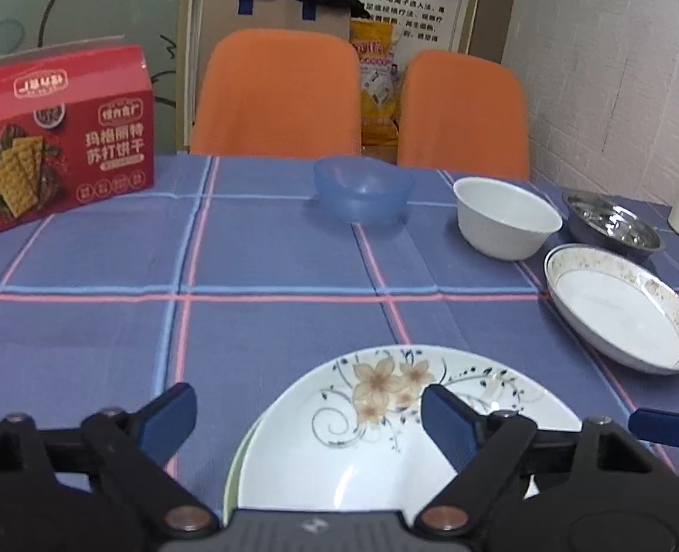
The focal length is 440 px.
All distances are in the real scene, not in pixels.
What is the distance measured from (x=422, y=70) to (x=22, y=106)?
873mm

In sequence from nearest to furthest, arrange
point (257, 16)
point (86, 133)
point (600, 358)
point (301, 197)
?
1. point (600, 358)
2. point (86, 133)
3. point (301, 197)
4. point (257, 16)

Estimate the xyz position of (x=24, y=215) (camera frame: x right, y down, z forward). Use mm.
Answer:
(-301, -60, 338)

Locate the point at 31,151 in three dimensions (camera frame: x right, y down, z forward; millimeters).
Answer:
(-280, -116, 316)

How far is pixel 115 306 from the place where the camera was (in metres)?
0.274

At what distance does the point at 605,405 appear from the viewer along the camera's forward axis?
0.844ft

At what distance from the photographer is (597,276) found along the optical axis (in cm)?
38.5

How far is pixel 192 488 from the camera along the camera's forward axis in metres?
0.179

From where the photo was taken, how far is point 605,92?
0.887m

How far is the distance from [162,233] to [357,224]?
18.2 centimetres

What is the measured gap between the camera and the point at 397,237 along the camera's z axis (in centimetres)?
40.9

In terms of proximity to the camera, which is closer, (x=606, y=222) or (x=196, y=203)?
(x=196, y=203)

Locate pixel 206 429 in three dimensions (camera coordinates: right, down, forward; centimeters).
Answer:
(-6.8, 7.9, 20.9)

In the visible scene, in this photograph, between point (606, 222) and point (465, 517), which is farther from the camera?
point (606, 222)

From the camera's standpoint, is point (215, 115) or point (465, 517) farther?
point (215, 115)

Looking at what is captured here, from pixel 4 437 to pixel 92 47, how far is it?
0.429 metres

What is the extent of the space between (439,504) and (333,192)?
347mm

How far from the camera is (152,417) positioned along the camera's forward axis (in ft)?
0.345

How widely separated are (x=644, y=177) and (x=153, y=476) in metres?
1.063

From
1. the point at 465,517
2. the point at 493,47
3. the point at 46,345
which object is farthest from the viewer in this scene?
the point at 493,47

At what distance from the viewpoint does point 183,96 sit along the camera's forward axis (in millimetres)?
1265

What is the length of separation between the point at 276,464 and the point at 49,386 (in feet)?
0.485

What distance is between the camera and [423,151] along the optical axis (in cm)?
98.9
